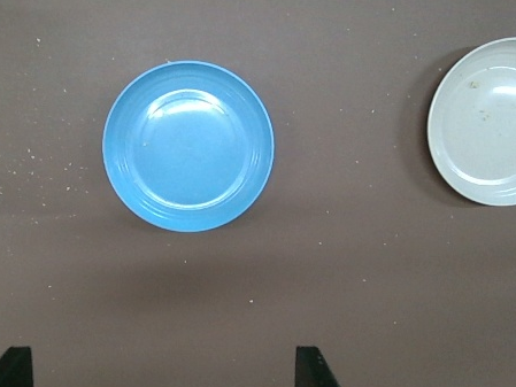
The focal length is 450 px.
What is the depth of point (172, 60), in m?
0.528
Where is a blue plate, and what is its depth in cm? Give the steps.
Pixel: (187, 137)
Edge pixels: (188, 61), (188, 231)
Size in the image = 231 - 61 = 170 px
Actual size ~ 19.8 cm
Distance from the camera = focal length * actual size / size in the image = 450 * 19.8 / 170 = 52.4 cm
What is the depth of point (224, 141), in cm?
53.4
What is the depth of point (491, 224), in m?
0.569
